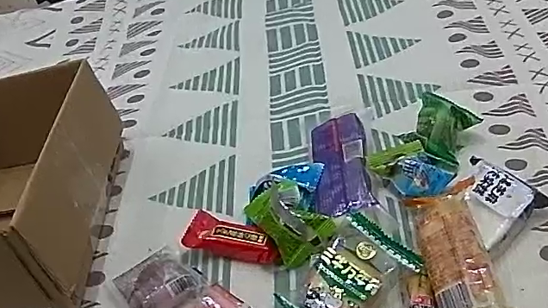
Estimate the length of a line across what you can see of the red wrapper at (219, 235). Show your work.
True span ≈ 6.9 cm
Endpoints: (186, 227), (277, 251)
Apparent span = √((277 - 186)² + (251 - 227)²) = 94 px
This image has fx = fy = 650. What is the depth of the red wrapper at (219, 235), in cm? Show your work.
Distance from the camera = focal length × true span / apparent span = 650 × 6.9 / 94 = 47.7 cm
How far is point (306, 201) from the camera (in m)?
0.449
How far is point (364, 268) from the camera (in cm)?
39.0
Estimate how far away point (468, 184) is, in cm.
39.7
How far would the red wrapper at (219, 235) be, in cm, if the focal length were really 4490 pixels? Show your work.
Distance from the camera = focal length × true span / apparent span = 4490 × 6.9 / 94 = 329.6 cm
